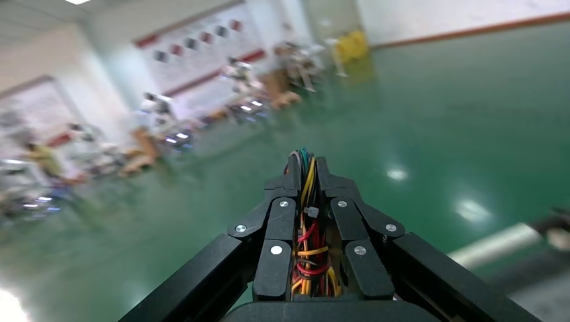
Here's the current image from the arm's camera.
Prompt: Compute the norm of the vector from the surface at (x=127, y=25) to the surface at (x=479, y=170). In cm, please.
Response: Approximately 754.1 centimetres.

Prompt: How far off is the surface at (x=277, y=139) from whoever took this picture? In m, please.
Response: I'd say 5.149 metres.

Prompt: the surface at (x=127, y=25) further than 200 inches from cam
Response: Yes.

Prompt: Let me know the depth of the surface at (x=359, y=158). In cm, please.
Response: The camera is 332.5 centimetres from the surface at (x=359, y=158).

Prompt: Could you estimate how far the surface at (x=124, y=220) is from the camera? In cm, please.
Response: Around 407.0 centimetres.

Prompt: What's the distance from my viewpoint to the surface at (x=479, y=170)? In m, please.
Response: The depth is 2.380 metres.

